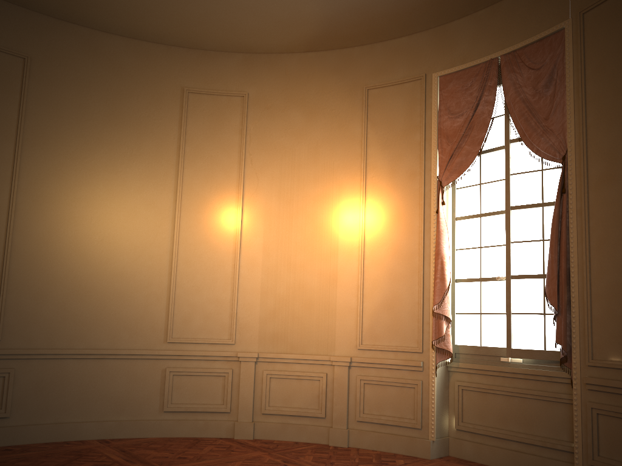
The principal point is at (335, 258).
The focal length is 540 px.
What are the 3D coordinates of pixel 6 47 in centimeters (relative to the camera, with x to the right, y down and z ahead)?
(-322, -206, 526)

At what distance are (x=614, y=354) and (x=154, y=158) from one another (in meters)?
4.78

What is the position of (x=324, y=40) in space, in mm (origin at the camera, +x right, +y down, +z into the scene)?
(-121, -2358, 5833)

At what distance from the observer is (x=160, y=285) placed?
5.74 m

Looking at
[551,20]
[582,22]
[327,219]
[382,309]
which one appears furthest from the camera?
[327,219]

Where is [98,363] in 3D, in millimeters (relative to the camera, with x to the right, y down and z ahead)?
(-2406, 1069, 5465)

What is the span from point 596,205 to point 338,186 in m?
2.63

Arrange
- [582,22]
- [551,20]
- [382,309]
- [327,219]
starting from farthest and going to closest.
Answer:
[327,219] → [382,309] → [551,20] → [582,22]

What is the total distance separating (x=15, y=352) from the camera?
5076mm

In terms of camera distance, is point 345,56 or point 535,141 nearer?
point 535,141

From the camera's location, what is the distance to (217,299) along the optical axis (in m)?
5.81

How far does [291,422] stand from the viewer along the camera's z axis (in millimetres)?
5609

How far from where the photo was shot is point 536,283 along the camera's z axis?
4.62 metres

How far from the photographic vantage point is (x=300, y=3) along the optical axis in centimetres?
518

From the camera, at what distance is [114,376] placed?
18.1ft

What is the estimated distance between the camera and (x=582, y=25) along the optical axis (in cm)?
430

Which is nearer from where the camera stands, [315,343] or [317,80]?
[315,343]

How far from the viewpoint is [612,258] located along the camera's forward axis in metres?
3.90

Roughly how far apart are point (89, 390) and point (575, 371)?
14.8 feet

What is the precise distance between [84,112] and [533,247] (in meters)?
4.66

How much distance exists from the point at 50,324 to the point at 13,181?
1427 millimetres

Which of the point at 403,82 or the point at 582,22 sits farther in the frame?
the point at 403,82

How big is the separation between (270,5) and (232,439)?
4.36 m
